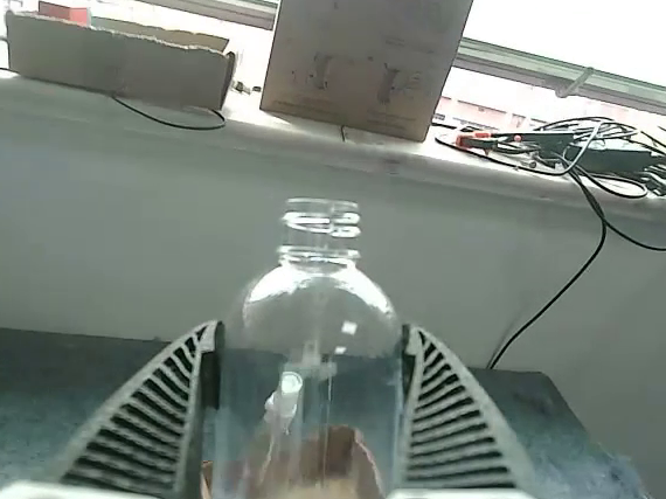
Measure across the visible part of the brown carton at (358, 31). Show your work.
True size: about 17.3 cm
Edges: (278, 15), (456, 51)
Apparent size = sqrt((456 - 278)^2 + (51 - 15)^2) = 182 px
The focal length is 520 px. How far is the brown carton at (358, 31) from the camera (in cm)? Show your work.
Depth = focal length * true size / apparent size = 520 * 17.3 / 182 = 49.4 cm
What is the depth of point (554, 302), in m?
0.655
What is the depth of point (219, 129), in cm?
48.1
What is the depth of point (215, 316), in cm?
59.3
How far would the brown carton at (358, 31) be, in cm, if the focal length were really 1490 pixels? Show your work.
Depth = focal length * true size / apparent size = 1490 * 17.3 / 182 = 141.6 cm
